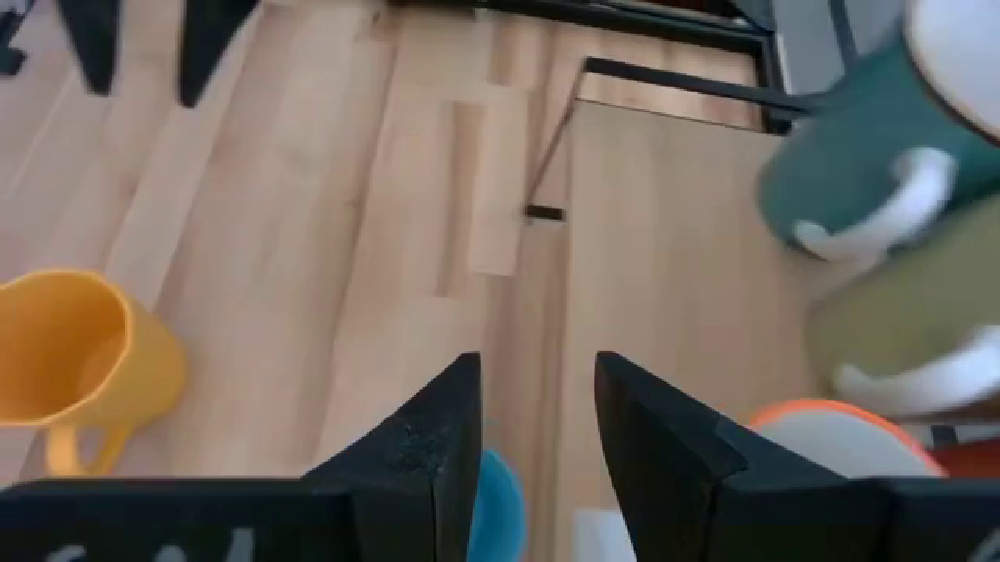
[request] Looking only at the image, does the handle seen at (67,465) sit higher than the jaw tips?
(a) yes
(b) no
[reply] b
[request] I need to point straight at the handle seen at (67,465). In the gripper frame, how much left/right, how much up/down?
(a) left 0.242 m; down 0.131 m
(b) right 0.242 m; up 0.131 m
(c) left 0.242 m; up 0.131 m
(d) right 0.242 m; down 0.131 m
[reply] a
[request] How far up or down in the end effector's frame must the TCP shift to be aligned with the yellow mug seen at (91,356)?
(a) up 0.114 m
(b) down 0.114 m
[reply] b
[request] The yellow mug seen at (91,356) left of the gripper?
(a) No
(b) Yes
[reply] b
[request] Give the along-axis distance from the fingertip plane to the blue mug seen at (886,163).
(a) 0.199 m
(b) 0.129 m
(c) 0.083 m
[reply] b
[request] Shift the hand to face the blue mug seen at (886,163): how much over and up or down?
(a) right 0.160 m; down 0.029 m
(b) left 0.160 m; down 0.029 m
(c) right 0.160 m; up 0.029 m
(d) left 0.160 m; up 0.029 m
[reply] c
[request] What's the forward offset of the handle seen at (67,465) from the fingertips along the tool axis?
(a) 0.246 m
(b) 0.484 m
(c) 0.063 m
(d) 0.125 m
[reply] d
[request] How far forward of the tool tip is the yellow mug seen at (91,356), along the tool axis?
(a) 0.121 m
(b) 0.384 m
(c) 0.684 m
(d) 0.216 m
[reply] d
